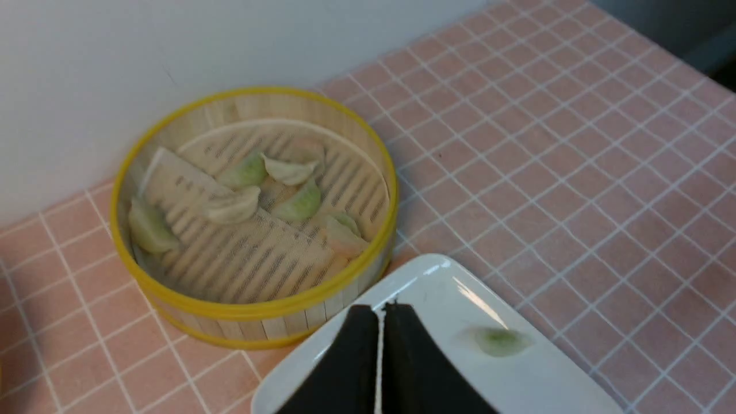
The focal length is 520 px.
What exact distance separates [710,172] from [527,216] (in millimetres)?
231

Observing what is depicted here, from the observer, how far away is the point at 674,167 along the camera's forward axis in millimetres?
599

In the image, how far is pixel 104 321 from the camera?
46.1 cm

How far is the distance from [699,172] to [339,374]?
0.640 meters

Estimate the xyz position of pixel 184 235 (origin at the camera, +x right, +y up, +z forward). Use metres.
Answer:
(-0.171, -0.020, 0.479)

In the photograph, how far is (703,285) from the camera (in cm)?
50.4

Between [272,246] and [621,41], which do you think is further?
[621,41]

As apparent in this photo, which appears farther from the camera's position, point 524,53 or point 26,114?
point 524,53

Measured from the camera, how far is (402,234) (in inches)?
20.72

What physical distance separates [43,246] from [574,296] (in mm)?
509

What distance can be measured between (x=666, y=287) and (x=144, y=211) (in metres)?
0.497

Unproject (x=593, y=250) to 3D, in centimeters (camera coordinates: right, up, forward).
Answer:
(22.5, -3.8, 52.5)

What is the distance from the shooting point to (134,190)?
48.4 centimetres

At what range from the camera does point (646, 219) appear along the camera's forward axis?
55.3cm

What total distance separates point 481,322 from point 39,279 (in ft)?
1.325

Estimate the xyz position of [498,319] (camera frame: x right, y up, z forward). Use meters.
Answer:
(0.111, -0.092, 0.452)

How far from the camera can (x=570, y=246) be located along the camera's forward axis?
528 millimetres

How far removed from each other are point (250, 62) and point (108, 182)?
0.652 feet

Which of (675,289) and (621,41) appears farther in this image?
(621,41)

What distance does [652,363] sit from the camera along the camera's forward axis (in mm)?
455

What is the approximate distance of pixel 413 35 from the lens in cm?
70.7
